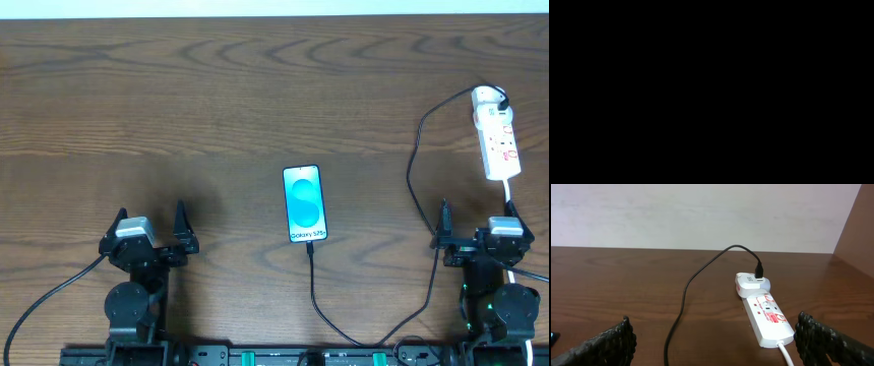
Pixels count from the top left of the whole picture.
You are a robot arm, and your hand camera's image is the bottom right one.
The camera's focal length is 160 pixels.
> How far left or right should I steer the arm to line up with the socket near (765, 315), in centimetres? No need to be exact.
10 centimetres right to line up with the socket near (765, 315).
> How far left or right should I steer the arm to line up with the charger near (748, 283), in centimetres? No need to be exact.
8 centimetres right to line up with the charger near (748, 283).
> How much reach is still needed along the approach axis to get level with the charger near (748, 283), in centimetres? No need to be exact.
Close to 23 centimetres.
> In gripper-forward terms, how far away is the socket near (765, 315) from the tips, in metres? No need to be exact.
Still 0.18 metres.
